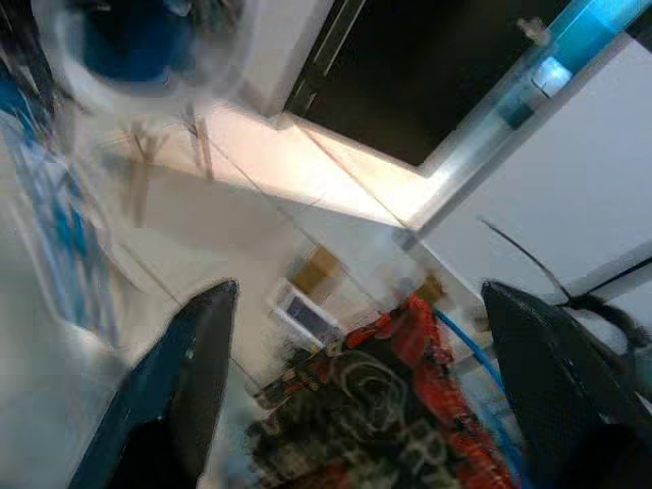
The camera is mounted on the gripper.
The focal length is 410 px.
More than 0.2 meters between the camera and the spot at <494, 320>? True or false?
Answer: False.
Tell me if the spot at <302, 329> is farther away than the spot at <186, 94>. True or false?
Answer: True.
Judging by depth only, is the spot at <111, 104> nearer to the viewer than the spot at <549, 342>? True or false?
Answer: False.
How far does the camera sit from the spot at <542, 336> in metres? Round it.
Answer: 0.09
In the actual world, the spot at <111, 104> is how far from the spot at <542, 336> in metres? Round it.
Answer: 1.04
